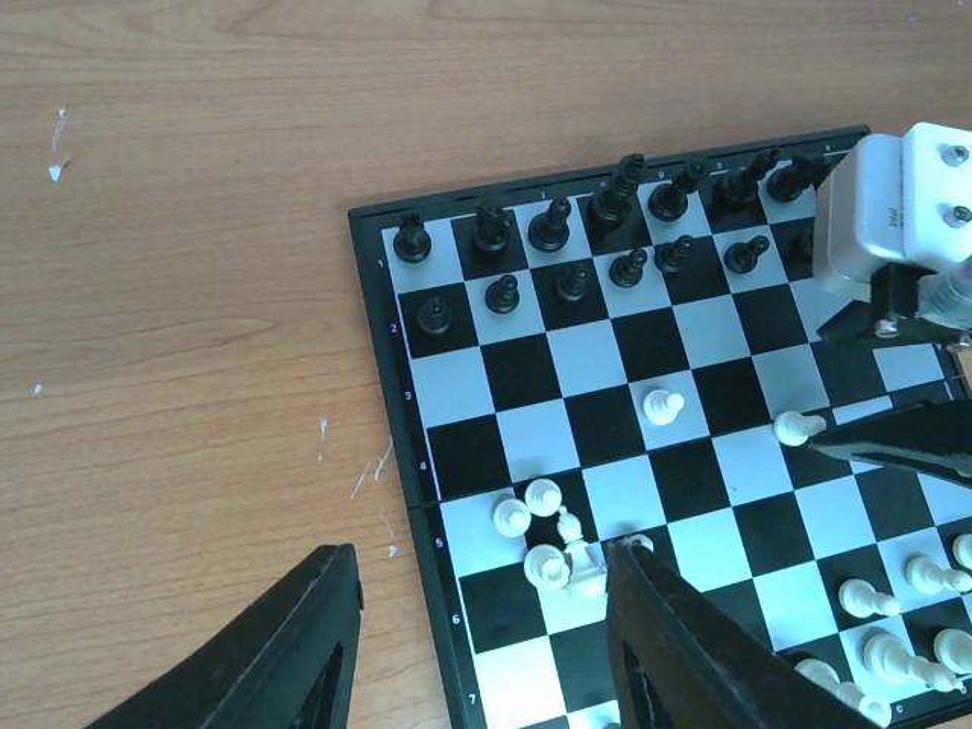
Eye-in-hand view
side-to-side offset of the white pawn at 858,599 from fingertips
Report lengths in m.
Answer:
Right by 0.163 m.
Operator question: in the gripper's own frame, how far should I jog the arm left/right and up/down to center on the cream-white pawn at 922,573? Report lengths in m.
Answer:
Right by 0.195 m, down by 0.122 m.
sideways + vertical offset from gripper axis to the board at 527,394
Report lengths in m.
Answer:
Right by 0.019 m, down by 0.053 m.
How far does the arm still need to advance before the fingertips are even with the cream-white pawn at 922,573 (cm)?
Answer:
12.8 cm.
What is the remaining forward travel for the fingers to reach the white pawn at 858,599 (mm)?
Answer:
118 mm.
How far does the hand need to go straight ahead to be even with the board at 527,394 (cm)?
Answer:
16.7 cm.
